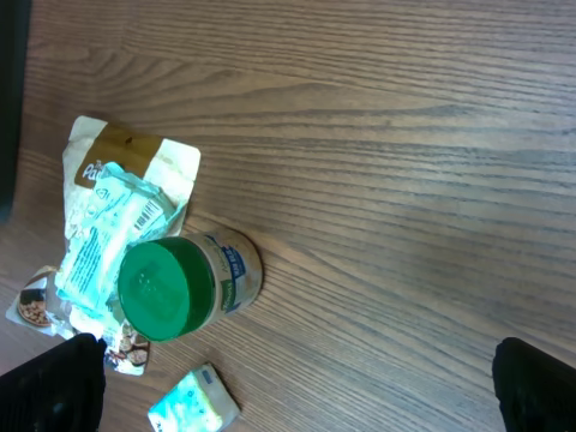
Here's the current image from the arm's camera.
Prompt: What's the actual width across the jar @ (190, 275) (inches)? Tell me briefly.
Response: A grasp on the jar @ (190, 275) requires a jaw opening of about 2.3 in.

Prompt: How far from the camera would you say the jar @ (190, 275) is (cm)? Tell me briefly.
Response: The depth of the jar @ (190, 275) is 24.0 cm.

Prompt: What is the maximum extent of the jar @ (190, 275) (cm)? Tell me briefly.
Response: Measured along its longest side, the jar @ (190, 275) is about 9.9 cm.

